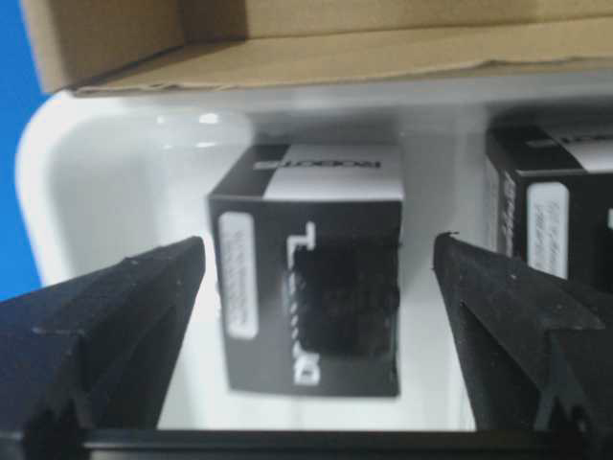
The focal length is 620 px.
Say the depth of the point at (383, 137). 188 mm
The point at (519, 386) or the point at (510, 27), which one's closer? the point at (519, 386)
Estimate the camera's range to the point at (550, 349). 93 mm
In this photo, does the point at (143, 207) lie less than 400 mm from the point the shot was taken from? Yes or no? yes
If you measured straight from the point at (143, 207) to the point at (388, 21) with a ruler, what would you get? 97 mm
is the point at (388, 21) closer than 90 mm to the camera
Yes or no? no
